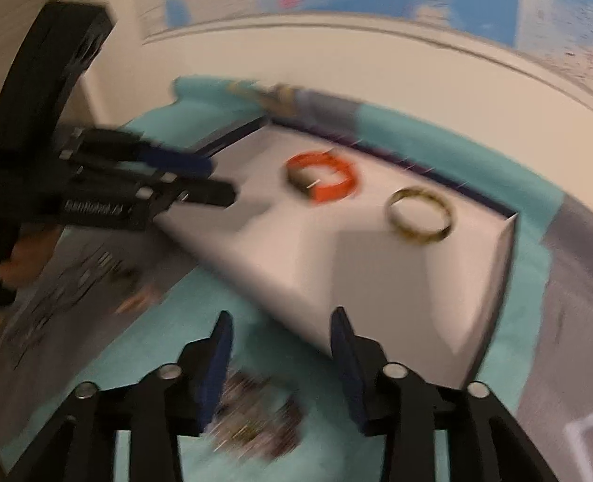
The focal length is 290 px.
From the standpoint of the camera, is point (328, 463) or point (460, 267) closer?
point (328, 463)

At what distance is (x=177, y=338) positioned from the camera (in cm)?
17.4

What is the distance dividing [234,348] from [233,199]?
94mm

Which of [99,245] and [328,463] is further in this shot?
[99,245]

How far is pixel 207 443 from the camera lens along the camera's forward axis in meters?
0.127

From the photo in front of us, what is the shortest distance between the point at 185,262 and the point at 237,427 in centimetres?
13.5

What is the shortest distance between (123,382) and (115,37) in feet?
3.287

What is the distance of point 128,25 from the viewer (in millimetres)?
535

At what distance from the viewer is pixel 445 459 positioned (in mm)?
110

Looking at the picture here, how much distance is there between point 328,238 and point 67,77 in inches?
8.12

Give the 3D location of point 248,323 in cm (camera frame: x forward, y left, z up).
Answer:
(18.1, 3.1, -5.4)

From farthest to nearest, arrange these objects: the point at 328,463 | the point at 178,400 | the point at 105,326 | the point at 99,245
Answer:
the point at 99,245, the point at 105,326, the point at 328,463, the point at 178,400

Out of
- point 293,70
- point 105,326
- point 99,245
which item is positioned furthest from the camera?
point 293,70

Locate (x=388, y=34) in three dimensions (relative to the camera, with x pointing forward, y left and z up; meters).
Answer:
(0.248, -0.105, 0.227)

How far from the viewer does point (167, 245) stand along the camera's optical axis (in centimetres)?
23.3

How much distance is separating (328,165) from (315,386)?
212 millimetres

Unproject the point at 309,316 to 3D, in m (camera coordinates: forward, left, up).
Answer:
(0.181, -0.008, -0.048)

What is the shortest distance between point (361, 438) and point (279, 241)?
15.3 centimetres

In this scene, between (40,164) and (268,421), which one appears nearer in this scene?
(40,164)

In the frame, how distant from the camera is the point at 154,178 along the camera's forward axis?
127mm

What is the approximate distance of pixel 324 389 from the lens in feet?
0.489

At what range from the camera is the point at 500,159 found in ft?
0.782

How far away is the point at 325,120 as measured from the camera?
354 millimetres
